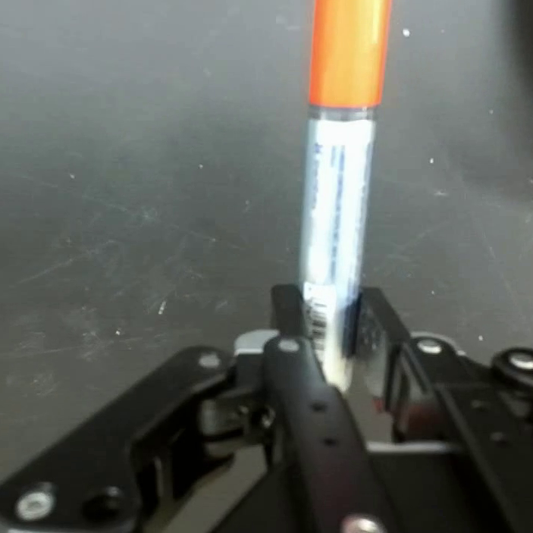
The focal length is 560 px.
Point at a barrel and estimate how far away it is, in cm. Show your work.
Position in the image: (337, 207)
Edges: (305, 182), (369, 189)
Size in the image = sqrt((369 - 305)**2 + (189 - 182)**2) = 64 px
True size ~ 1.7 cm
Distance from the camera = focal length * true size / size in the image = 560 * 1.7 / 64 = 14.9 cm
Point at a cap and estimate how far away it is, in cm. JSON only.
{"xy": [350, 48], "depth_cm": 13.5}
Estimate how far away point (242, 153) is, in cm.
27.2
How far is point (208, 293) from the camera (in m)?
0.30
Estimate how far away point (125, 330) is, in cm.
30.8
